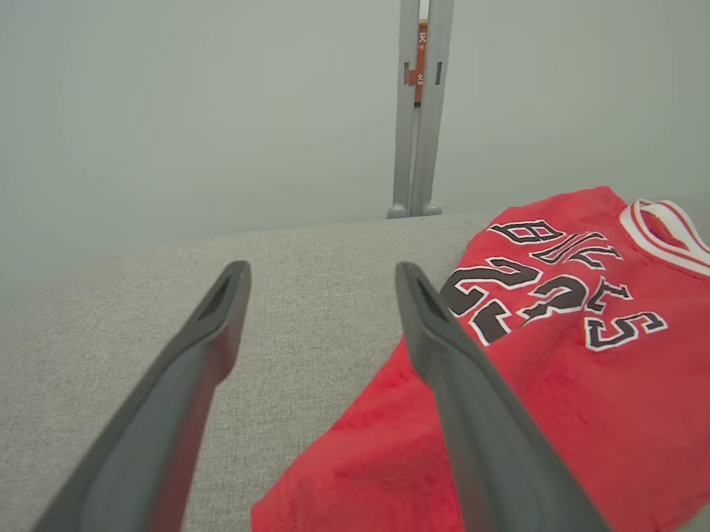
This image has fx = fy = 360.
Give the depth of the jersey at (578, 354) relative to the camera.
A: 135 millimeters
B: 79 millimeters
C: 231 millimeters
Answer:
C
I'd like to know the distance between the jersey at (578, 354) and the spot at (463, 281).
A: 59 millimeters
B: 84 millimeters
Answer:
B
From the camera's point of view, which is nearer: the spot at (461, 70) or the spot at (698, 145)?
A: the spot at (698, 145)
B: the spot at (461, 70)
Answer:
B
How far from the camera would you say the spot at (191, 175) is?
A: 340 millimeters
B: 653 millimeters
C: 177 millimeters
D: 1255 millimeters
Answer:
B
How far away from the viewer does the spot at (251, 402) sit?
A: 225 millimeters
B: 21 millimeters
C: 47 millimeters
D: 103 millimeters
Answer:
A
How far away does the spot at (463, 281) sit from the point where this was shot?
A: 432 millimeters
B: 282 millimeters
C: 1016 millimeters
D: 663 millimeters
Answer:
B
